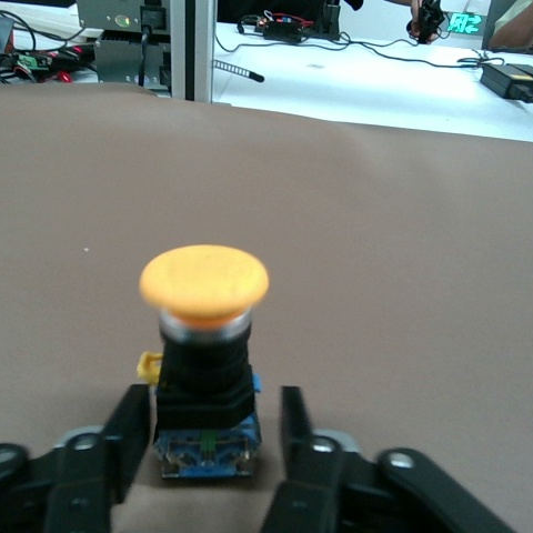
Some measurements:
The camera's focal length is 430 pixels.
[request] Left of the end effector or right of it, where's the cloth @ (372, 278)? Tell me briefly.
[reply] My answer: right.
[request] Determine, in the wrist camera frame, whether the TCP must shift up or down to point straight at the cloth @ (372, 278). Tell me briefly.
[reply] Head up to aim at the cloth @ (372, 278).
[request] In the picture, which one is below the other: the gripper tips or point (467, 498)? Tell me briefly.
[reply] Point (467, 498) appears below the gripper tips in the picture.
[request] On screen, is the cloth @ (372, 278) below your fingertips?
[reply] No.
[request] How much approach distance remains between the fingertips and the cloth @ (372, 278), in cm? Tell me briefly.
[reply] Estimated 10.0 centimetres.
